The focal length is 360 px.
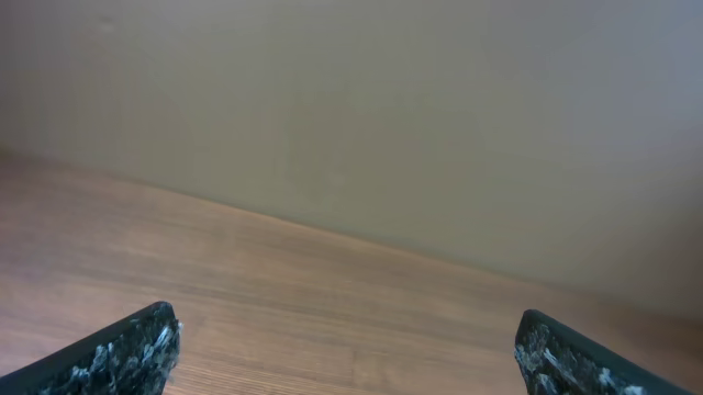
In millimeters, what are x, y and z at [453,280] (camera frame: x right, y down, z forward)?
(177, 143, 623)

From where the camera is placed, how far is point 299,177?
628 mm

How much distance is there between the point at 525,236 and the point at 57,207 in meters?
0.765

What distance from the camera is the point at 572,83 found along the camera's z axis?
584 mm

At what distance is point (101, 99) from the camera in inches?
22.26

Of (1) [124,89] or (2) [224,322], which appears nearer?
(2) [224,322]

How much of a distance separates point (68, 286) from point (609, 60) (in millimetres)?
800

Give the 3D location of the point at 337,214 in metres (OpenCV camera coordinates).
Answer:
(-0.027, 0.029, 0.657)

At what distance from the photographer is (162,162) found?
0.608 metres

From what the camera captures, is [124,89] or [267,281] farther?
[124,89]

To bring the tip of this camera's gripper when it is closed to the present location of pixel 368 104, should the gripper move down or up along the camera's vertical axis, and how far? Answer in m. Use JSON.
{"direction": "up", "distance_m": 0.188}

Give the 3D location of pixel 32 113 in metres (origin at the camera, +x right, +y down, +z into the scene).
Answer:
(-0.515, -0.137, 0.568)

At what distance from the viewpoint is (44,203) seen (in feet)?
1.561

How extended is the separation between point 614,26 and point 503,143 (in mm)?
237

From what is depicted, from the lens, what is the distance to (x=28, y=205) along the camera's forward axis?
46.0 centimetres

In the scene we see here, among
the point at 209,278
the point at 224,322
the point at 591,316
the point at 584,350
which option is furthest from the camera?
the point at 591,316

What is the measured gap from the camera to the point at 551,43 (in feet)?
1.837

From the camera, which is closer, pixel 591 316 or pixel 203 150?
pixel 203 150

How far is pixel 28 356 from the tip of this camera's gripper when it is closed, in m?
0.331

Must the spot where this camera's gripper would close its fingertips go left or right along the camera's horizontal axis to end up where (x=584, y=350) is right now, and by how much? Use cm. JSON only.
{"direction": "right", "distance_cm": 4.7}

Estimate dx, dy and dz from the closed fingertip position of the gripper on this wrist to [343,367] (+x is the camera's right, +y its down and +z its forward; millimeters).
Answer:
(-8, 141, 273)

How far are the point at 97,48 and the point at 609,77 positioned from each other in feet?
2.676

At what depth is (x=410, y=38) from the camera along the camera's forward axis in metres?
0.551

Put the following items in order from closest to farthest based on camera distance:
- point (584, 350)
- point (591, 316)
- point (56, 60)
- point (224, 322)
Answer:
point (584, 350)
point (224, 322)
point (56, 60)
point (591, 316)

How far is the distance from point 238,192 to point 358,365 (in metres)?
0.381

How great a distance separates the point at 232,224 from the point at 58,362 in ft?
1.750

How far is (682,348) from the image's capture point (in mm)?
650
